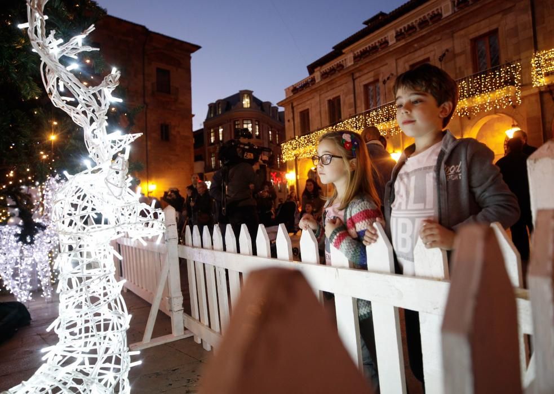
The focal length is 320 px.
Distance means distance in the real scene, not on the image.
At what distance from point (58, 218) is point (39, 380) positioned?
0.82 m

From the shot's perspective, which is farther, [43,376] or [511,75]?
[511,75]

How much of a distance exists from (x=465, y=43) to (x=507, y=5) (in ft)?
5.85

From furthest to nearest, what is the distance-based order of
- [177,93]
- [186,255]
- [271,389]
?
[177,93] > [186,255] > [271,389]

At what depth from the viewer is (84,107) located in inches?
66.2

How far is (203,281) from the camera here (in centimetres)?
301

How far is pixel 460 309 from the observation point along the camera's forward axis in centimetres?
33

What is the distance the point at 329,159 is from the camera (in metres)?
1.95

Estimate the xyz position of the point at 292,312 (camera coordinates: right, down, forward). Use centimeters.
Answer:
(2, 14, 40)

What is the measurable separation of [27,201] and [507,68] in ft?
49.0

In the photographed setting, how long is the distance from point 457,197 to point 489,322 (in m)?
1.19

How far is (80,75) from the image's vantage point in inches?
149

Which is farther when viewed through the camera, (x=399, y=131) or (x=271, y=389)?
(x=399, y=131)

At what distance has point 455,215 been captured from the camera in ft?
4.55

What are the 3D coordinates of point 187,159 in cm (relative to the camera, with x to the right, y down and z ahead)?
(-601, -253, 2162)

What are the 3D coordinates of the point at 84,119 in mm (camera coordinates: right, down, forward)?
(-1046, -424, 1738)

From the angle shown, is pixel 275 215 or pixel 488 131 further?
pixel 488 131

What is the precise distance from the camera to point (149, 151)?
2008 cm

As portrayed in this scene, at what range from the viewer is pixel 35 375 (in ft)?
5.48

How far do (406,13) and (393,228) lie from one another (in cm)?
1884

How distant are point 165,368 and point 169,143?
20.1 metres

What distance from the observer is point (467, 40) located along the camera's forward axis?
44.5ft

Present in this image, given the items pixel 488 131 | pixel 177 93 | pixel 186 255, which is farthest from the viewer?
pixel 177 93
